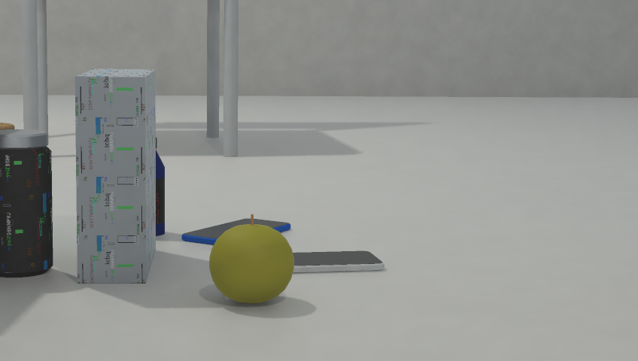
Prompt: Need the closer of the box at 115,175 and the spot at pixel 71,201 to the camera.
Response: Pretty sure it's the box at 115,175.

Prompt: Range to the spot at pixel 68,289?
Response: Close to 3.8 feet.

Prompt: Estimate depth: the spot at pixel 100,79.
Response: Its depth is about 3.8 feet.

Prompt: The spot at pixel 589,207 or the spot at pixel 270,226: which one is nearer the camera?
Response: It's the spot at pixel 270,226.

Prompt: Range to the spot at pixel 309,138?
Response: That's 8.8 feet.

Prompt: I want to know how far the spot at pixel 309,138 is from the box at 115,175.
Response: approx 5.1 feet

